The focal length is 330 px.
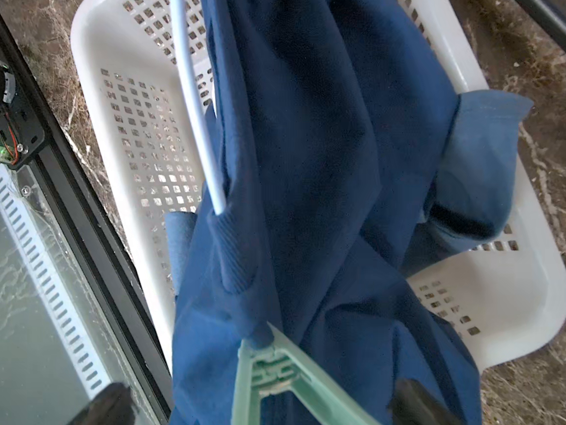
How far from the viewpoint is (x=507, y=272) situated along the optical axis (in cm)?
22.8

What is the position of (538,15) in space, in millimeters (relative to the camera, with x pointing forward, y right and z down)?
(276, 203, -146)

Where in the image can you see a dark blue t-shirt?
(327,122)

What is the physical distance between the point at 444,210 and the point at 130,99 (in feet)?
0.914

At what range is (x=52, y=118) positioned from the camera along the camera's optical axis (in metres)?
0.396

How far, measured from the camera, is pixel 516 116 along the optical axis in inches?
7.31

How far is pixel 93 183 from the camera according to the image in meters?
0.384

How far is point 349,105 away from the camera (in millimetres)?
199

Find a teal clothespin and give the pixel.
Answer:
[282,377]

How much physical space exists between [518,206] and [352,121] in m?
0.111

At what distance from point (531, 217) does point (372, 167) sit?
0.098 meters

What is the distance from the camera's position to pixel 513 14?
303 mm

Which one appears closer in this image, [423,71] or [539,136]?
[423,71]

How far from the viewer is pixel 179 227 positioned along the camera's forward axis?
237 millimetres

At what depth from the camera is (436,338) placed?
19.7 centimetres

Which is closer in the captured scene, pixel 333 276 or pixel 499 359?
pixel 333 276

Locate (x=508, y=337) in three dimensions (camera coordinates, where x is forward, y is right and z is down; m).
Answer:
(0.205, 0.133, 0.069)

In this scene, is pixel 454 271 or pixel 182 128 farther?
pixel 182 128

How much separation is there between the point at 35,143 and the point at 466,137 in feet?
1.499
